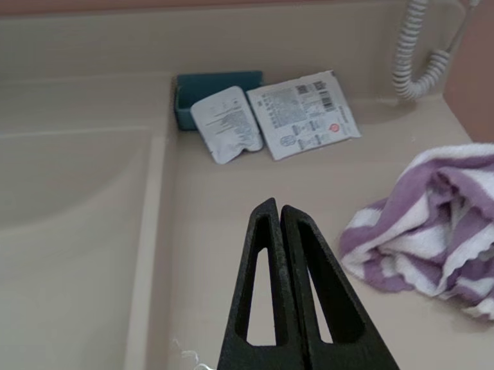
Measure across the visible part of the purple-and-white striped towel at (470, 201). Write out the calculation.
Real size ≈ 13.7 cm
Edge pixels: (444, 298), (487, 143)
Size in the image = √((487 − 444)² + (298 − 143)²) = 161 px
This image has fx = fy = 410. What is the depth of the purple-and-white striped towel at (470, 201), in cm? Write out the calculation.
Depth = focal length × real size ÷ size in the image = 410 × 13.7 ÷ 161 = 34.9 cm
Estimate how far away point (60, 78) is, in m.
0.500
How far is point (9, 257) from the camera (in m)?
0.453
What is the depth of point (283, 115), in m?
0.476
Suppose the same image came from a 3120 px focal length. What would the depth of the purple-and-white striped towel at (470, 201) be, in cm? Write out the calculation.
Depth = focal length × real size ÷ size in the image = 3120 × 13.7 ÷ 161 = 265.5 cm
